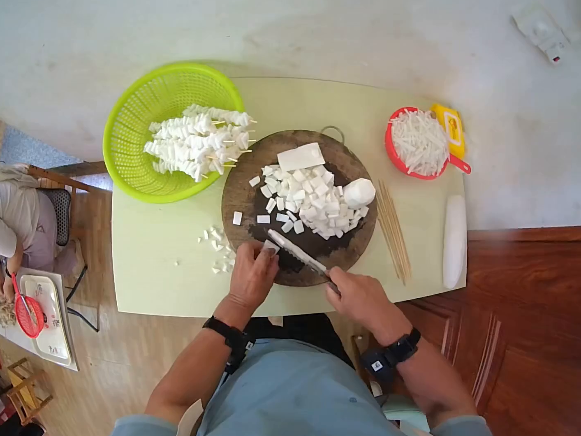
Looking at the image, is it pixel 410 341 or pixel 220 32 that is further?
pixel 220 32

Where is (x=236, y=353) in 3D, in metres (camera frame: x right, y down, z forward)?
(-0.096, 0.241, 0.399)

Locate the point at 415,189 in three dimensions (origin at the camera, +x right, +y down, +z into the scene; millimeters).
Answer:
(325, -74, 601)

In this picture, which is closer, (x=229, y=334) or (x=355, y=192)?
(x=229, y=334)

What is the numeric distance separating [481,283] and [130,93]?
1003mm

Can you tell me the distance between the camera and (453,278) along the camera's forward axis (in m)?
0.564

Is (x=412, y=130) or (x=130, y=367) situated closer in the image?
(x=412, y=130)

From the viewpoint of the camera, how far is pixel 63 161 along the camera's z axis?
92.6 centimetres

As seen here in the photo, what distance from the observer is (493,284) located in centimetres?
49.4

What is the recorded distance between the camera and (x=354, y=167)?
54.6 centimetres

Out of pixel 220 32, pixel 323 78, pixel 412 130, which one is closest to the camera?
pixel 220 32

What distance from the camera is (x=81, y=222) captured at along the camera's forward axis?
3.463ft

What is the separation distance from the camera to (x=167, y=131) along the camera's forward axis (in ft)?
1.497

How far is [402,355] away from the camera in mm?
324

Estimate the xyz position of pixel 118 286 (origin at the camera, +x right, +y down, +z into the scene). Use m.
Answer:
(-0.407, 0.164, 0.484)

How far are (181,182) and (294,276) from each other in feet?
1.041

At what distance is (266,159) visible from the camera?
1.681ft

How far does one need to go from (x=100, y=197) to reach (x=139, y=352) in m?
0.882

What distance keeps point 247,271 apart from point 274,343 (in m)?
0.187

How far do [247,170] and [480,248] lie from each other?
653 millimetres

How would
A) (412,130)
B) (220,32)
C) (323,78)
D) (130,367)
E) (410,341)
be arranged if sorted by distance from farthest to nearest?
1. (130,367)
2. (323,78)
3. (412,130)
4. (220,32)
5. (410,341)

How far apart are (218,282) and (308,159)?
1.062ft

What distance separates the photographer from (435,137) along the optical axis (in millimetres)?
485
